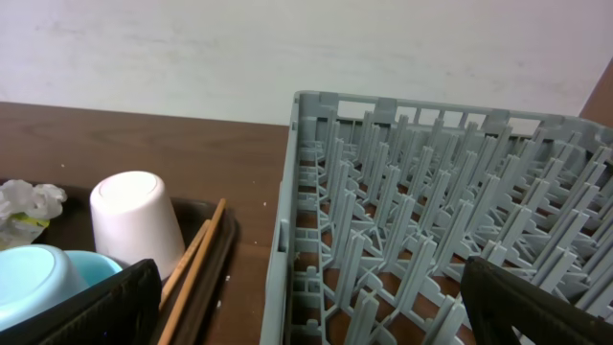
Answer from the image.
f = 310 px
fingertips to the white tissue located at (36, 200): 34.0 cm
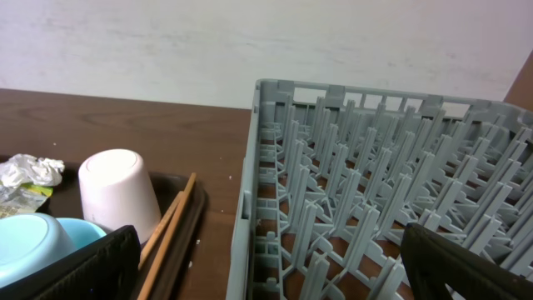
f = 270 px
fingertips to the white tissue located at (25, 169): 34.5 cm
